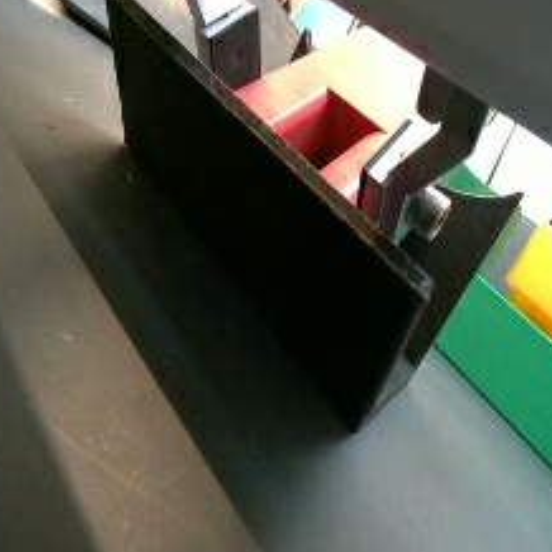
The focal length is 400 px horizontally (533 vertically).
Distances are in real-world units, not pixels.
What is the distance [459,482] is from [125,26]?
15.6cm

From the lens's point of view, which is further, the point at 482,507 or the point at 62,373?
the point at 482,507

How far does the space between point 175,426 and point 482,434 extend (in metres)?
0.18

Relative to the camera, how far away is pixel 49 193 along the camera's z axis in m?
0.09

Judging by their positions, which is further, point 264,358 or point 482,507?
point 482,507

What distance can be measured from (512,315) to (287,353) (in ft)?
0.73

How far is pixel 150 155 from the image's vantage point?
0.454 ft

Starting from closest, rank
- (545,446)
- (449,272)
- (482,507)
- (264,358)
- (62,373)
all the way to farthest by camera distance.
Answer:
1. (62,373)
2. (264,358)
3. (482,507)
4. (449,272)
5. (545,446)

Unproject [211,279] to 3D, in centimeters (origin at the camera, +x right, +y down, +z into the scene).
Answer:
(-1.9, 0.1, 11.9)

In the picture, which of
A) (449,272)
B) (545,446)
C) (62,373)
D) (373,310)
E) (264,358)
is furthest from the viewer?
(545,446)

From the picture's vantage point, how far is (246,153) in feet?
0.32

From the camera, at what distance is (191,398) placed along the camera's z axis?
0.246 feet

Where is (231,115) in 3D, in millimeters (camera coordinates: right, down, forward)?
(-11, -30, 98)

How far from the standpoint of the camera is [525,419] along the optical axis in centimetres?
26.1

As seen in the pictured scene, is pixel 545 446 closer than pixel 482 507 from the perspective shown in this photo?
No

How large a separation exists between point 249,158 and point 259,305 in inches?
1.40

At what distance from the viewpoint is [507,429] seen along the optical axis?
25.2 centimetres

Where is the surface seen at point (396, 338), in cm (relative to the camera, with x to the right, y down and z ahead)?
(2.5, 1.0, 8.3)

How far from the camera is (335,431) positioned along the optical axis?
0.335 ft

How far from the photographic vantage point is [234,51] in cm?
13.5

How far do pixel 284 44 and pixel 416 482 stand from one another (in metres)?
0.59

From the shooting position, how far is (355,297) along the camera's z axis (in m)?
0.09

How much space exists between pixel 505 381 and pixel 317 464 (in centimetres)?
23.7
